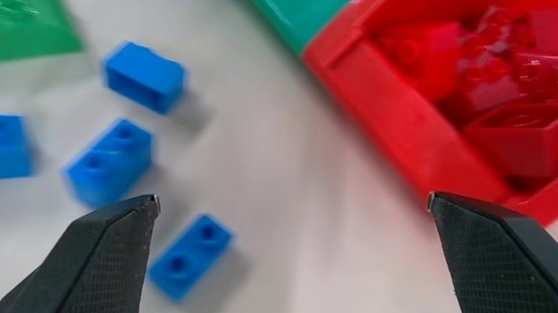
Leave the rightmost of the two items and take the other. Which one gets taken, the small blue block near (199, 247) or the larger green brick near (14, 18)?
Answer: the larger green brick
Swiping on a touchscreen showing this image from the larger green brick near (14, 18) straight over to the small blue block near (199, 247), would the swipe go right or left?
Answer: right
